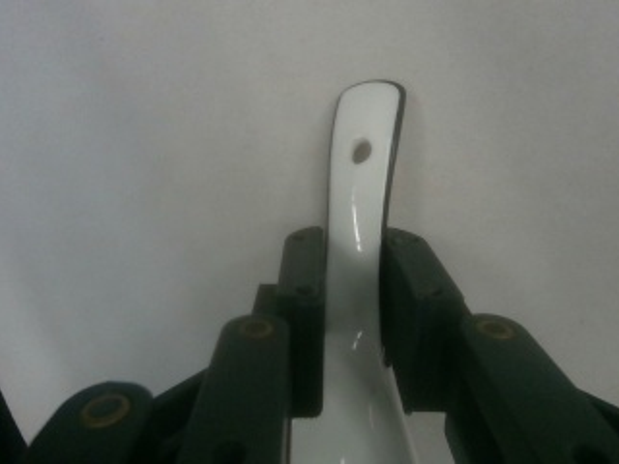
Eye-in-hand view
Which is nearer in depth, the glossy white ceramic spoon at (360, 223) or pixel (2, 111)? the glossy white ceramic spoon at (360, 223)
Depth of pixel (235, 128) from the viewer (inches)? 4.5 in
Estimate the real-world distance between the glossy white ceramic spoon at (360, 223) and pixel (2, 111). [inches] 4.1 in
